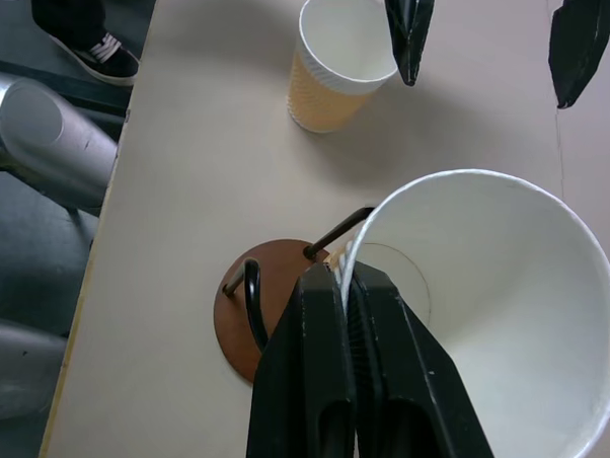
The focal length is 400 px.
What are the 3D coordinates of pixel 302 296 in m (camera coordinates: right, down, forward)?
(0.000, 0.012, 0.073)

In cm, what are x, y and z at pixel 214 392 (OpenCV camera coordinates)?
(-6.0, 10.9, 26.3)

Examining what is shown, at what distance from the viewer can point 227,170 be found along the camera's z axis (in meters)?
0.306

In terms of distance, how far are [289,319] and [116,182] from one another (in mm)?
251

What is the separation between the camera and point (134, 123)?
29.6 centimetres

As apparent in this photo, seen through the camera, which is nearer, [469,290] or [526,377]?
[526,377]

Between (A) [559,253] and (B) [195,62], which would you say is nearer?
(A) [559,253]

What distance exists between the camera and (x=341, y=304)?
0.244 feet

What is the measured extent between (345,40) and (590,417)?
0.275 m

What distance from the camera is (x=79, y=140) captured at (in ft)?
1.363

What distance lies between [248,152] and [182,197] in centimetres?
6.3

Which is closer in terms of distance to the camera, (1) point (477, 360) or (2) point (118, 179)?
(1) point (477, 360)

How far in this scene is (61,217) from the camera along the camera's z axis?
90.7cm

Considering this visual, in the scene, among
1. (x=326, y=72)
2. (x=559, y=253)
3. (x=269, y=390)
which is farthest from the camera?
(x=326, y=72)

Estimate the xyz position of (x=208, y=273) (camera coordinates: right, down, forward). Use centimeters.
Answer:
(-6.8, 3.1, 28.1)

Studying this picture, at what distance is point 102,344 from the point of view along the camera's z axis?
253 mm

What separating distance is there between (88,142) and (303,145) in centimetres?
25.6

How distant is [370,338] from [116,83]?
1179mm

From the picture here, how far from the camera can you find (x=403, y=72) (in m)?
0.165

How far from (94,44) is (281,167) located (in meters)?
0.913

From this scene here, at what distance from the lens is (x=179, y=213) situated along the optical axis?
0.287 meters

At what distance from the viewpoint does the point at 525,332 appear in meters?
0.110

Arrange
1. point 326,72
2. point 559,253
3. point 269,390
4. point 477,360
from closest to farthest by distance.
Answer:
point 269,390 → point 559,253 → point 477,360 → point 326,72
